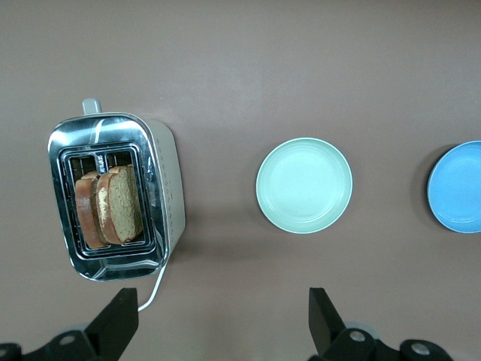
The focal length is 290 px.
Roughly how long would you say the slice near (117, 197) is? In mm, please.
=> 106 mm
